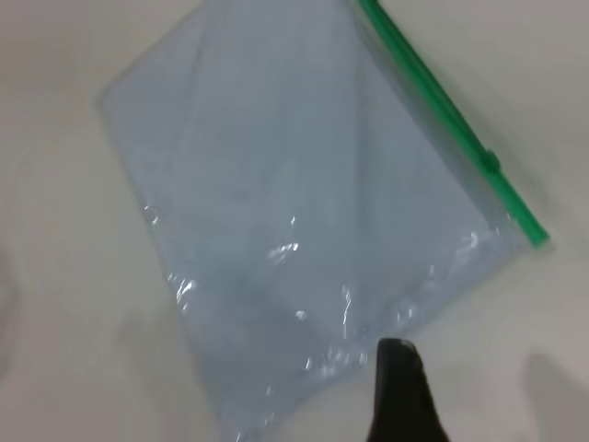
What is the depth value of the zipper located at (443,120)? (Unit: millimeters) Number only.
350
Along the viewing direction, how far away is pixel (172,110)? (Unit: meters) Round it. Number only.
0.46
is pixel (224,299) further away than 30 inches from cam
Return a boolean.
false
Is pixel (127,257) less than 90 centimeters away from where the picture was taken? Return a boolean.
true
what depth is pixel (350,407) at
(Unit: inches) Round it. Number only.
13
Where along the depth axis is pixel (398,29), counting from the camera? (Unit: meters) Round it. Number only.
0.38
